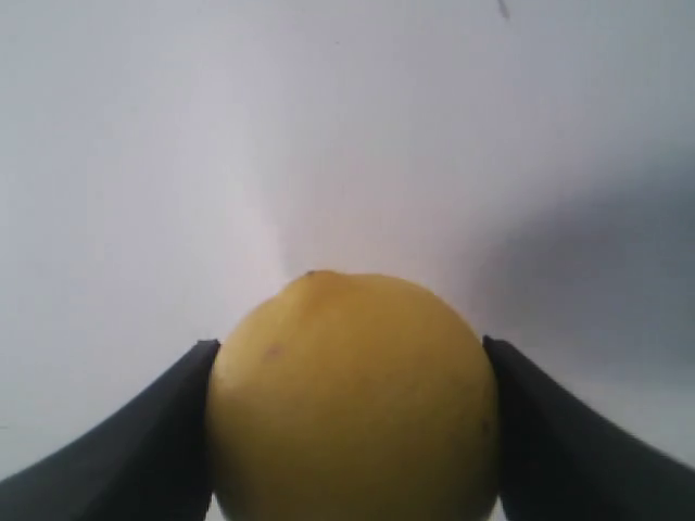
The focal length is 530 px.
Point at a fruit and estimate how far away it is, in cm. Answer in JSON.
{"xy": [353, 391], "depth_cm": 8.4}
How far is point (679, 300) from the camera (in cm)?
13.9
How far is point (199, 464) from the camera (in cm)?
9.6
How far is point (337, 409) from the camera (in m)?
0.08
